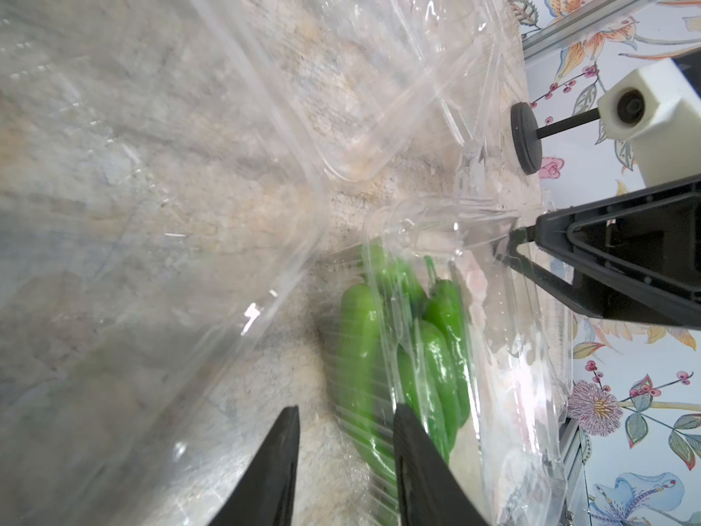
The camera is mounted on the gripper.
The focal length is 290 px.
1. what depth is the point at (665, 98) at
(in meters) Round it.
0.16
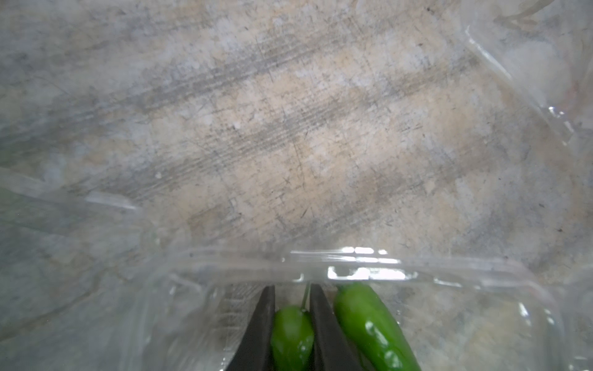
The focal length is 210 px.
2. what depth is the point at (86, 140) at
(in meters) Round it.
0.10
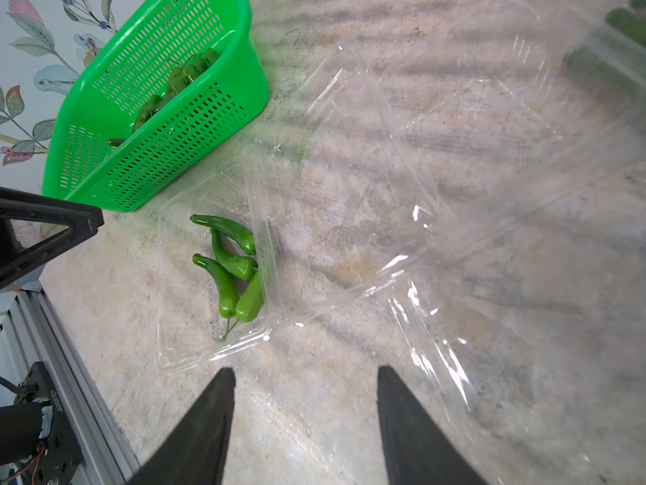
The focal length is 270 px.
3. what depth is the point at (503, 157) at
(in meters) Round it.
0.22
